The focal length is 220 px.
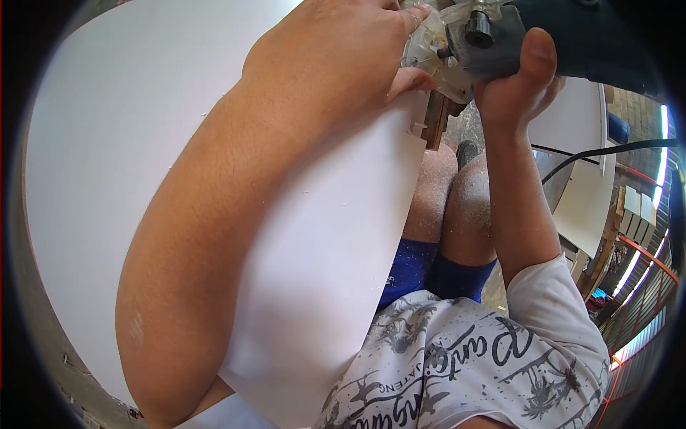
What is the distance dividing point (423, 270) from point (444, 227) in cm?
9.2

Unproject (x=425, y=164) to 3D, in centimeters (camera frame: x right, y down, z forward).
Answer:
(13.5, -9.8, 36.8)

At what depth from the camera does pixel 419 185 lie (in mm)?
366

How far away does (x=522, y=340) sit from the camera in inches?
6.29

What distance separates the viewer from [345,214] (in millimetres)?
180

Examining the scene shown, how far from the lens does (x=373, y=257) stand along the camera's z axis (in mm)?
206

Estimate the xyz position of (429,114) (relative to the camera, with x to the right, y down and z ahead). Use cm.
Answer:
(8.5, -11.1, 20.3)

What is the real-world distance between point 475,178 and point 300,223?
0.296m

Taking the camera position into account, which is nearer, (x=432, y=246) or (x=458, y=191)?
(x=458, y=191)

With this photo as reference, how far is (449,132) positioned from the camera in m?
0.699

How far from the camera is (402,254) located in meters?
0.384

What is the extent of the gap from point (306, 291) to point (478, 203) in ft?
0.973

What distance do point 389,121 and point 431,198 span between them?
0.234 metres

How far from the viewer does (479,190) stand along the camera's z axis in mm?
315

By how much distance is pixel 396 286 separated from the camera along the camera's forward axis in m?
0.405

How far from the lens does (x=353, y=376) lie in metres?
0.200

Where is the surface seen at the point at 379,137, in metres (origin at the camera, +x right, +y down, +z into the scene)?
(0.024, -0.065, 0.166)

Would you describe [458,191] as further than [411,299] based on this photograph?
No

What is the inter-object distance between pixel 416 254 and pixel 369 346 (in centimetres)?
19.2

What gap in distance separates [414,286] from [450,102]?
13.66 inches
